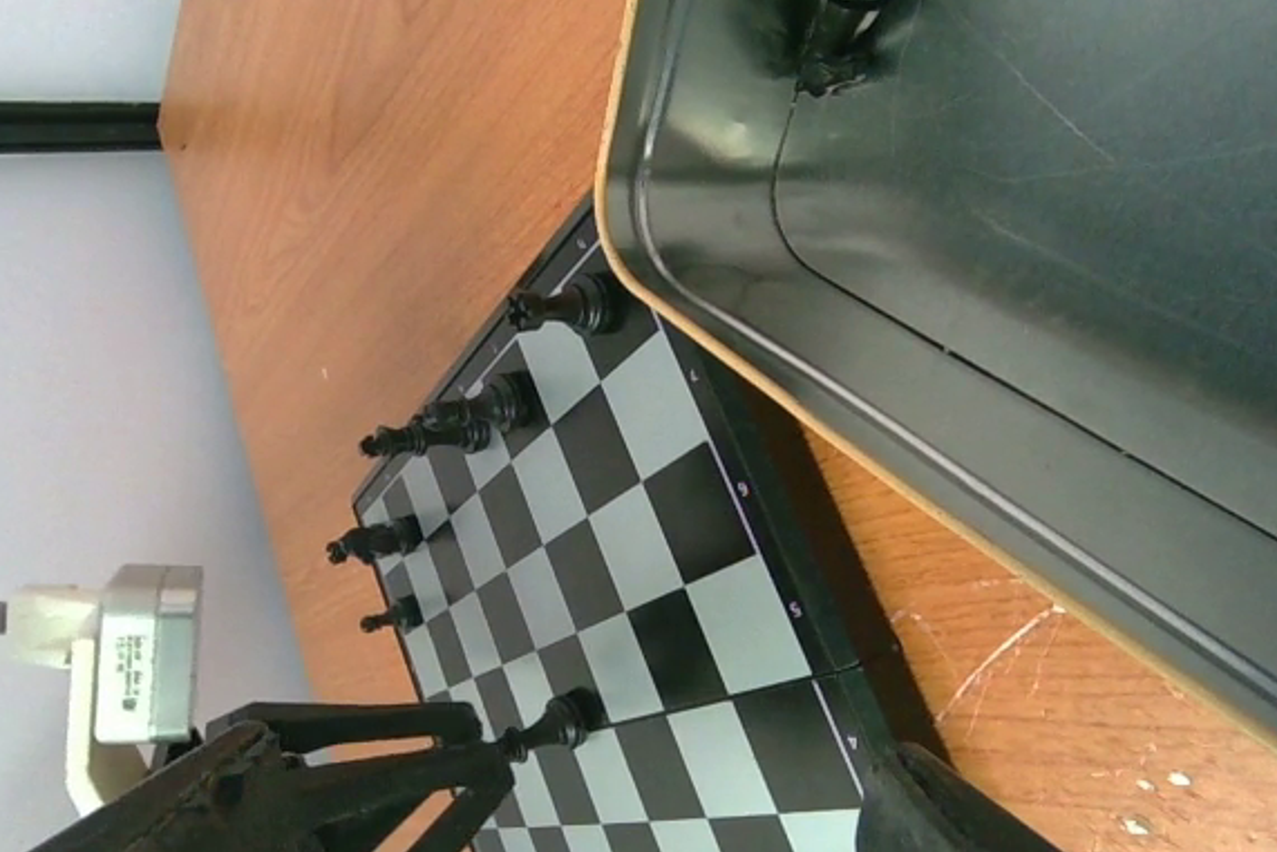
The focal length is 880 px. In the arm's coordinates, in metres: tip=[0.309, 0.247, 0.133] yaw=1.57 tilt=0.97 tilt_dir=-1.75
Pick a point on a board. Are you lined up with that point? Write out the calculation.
Board: at (625, 548)
Where the gripper would land if lowered straight down: (1123, 522)
Error right in the image ≈ -0.125 m
Error up in the image ≈ -0.046 m
Image right, in the arm's axes = (cos(yaw), sin(yaw)) = (cos(1.57), sin(1.57)) = (0.001, 1.000)
Image up, in the arm's axes = (-sin(yaw), cos(yaw)) = (-1.000, 0.001)
Move = error right · image right + error up · image up = -0.125 · (0.001, 1.000) + (-0.046) · (-1.000, 0.001) = (0.046, -0.125) m
Goal = tip + move = (0.309, 0.247) + (0.046, -0.125) = (0.355, 0.122) m
Length of the move = √(0.046² + (-0.125)²) = 0.133 m
Lined up (within 0.02 m)? 0.133 ≥ 0.02, so no
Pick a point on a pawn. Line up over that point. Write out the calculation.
Pawn: at (401, 616)
Where the gripper would land if lowered straight down: (1123, 522)
Error right in the image ≈ -0.284 m
Error up in the image ≈ -0.135 m
Image right, in the arm's axes = (cos(yaw), sin(yaw)) = (cos(1.57), sin(1.57)) = (0.001, 1.000)
Image up, in the arm's axes = (-sin(yaw), cos(yaw)) = (-1.000, 0.001)
Move = error right · image right + error up · image up = -0.284 · (0.001, 1.000) + (-0.135) · (-1.000, 0.001) = (0.135, -0.284) m
Goal = tip + move = (0.309, 0.247) + (0.135, -0.284) = (0.444, -0.037) m
Length of the move = √(0.135² + (-0.284)²) = 0.314 m
Lined up to begin with (within 0.02 m)? 0.314 ≥ 0.02, so no
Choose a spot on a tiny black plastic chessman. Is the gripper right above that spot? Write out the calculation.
Tiny black plastic chessman: at (596, 298)
Where the gripper would land if lowered straight down: (1123, 522)
Error right in the image ≈ -0.132 m
Error up in the image ≈ 0.028 m
Image right, in the arm's axes = (cos(yaw), sin(yaw)) = (cos(1.57), sin(1.57)) = (0.001, 1.000)
Image up, in the arm's axes = (-sin(yaw), cos(yaw)) = (-1.000, 0.001)
Move = error right · image right + error up · image up = -0.132 · (0.001, 1.000) + 0.028 · (-1.000, 0.001) = (-0.028, -0.132) m
Goal = tip + move = (0.309, 0.247) + (-0.028, -0.132) = (0.281, 0.115) m
Length of the move = √((-0.028)² + (-0.132)²) = 0.135 m
Lined up (within 0.02 m)? 0.135 ≥ 0.02, so no
